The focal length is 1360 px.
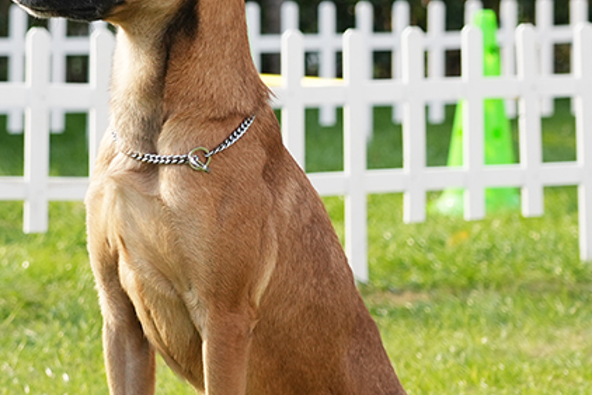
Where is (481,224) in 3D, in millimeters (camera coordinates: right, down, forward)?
(1038, 151, 7814)

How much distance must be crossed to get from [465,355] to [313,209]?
2.33 metres

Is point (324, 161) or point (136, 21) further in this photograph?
point (324, 161)

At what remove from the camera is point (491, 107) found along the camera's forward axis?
8442 millimetres

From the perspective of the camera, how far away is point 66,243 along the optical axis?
7237 mm

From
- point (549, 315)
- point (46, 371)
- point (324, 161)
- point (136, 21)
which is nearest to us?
point (136, 21)

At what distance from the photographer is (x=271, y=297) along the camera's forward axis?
322 centimetres

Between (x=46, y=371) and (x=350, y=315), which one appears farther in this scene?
(x=46, y=371)

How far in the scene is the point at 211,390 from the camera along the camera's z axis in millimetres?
3082

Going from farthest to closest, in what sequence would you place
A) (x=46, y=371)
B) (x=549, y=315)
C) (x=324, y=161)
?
(x=324, y=161)
(x=549, y=315)
(x=46, y=371)

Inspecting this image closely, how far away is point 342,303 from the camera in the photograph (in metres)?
3.35

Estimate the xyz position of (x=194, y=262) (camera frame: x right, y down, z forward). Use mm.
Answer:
(-229, 147, 3062)

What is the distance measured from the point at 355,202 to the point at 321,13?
5.31m

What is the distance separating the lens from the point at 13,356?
17.6 ft

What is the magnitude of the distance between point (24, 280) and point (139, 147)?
3.53 metres

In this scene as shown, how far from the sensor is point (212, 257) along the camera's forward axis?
3.07 m

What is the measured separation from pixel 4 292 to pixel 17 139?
496 centimetres

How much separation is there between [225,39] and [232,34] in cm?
3

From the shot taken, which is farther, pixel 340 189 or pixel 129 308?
pixel 340 189

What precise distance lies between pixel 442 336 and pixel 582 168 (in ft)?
6.06

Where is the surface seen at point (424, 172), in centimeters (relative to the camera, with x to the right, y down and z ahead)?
(64, -13, 694)

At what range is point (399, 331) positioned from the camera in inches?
232

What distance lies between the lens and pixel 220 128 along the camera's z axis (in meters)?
3.17
